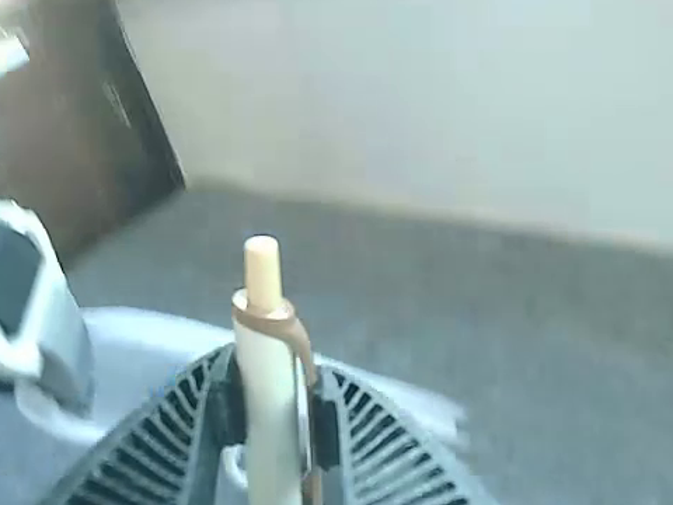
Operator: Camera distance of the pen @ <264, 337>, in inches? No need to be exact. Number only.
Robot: 5
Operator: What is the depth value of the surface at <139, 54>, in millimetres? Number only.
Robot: 720
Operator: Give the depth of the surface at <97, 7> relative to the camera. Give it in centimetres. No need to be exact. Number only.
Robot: 68
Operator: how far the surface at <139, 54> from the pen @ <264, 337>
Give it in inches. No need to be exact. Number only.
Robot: 27
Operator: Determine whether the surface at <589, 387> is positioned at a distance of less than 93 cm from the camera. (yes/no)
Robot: Yes.
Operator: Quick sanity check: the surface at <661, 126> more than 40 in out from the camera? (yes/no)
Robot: No.
